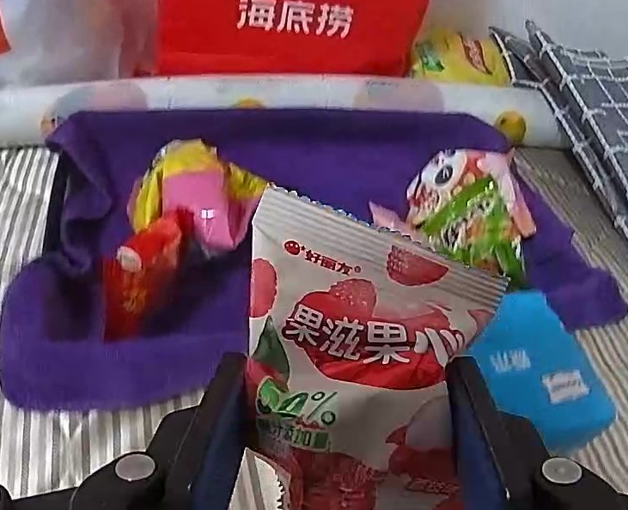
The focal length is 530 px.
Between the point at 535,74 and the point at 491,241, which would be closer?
the point at 491,241

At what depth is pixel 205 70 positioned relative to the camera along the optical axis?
0.423m

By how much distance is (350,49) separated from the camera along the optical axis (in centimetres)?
43.2

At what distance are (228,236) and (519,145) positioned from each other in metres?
0.349

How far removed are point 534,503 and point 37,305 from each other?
230 mm

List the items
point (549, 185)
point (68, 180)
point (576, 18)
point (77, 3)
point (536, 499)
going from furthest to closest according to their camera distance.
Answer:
1. point (576, 18)
2. point (549, 185)
3. point (77, 3)
4. point (68, 180)
5. point (536, 499)

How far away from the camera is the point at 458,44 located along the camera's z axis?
527 millimetres

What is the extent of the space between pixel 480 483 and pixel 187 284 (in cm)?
24.1

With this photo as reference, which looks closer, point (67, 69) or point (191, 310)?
point (191, 310)

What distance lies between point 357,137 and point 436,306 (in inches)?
12.72

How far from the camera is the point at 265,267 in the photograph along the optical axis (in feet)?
0.363

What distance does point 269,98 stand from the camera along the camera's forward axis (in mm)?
393

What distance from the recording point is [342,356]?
106mm

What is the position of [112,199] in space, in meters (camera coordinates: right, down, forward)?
(-0.135, -0.036, 0.336)

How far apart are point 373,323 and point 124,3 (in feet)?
1.521

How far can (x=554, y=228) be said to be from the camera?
0.342 meters

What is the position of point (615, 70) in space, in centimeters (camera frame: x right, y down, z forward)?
(36.4, -22.2, 53.9)

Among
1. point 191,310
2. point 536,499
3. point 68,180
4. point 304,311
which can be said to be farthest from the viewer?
point 68,180

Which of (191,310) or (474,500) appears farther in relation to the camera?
(191,310)

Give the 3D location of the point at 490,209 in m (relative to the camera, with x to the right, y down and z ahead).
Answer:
(0.112, -0.029, 0.323)

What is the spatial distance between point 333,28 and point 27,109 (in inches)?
10.04

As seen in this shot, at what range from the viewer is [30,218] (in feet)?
1.058

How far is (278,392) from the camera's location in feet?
0.345
